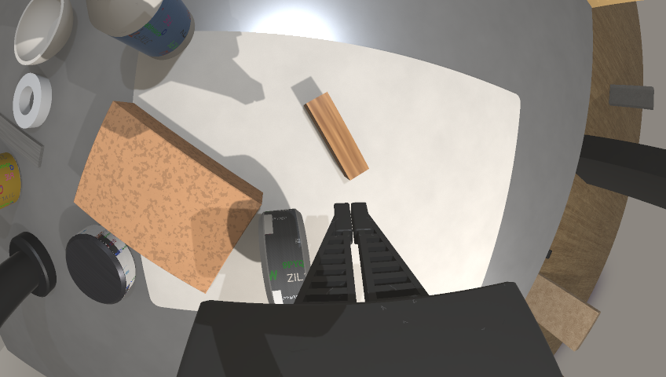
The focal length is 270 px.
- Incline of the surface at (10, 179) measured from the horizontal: 90 degrees
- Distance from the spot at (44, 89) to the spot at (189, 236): 24 cm
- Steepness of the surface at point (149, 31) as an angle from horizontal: 90 degrees
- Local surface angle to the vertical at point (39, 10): 21 degrees
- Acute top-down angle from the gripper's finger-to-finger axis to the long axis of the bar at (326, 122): 63 degrees
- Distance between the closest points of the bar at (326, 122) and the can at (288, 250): 5 cm
